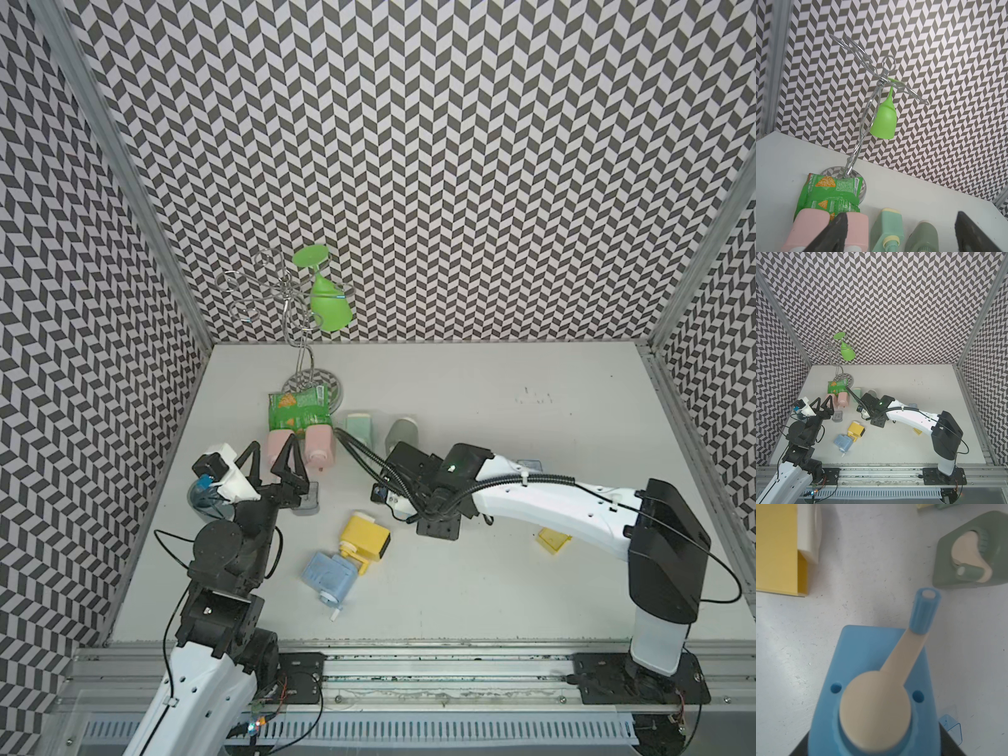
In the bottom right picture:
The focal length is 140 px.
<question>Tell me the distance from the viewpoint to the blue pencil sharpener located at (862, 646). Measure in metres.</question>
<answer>0.087 m</answer>
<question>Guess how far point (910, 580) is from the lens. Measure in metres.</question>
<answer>0.213 m</answer>
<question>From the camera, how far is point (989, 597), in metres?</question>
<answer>0.285 m</answer>
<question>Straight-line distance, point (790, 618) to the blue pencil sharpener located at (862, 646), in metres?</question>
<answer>0.124 m</answer>
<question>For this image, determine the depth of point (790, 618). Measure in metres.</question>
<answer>0.158 m</answer>
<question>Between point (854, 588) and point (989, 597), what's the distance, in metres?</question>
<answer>0.247 m</answer>
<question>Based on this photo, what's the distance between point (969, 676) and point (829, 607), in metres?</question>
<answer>0.300 m</answer>
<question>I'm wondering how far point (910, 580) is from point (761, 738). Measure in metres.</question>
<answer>0.295 m</answer>
